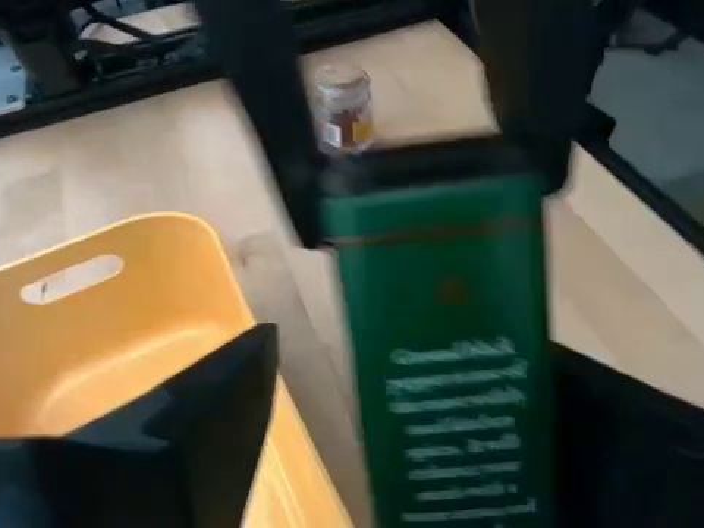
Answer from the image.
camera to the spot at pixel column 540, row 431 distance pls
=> 6.5 cm
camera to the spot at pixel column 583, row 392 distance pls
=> 7.5 cm
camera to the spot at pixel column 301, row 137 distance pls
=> 6.5 cm
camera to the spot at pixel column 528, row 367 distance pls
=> 6.3 cm
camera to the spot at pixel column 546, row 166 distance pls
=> 6.5 cm
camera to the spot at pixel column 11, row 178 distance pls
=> 37.1 cm
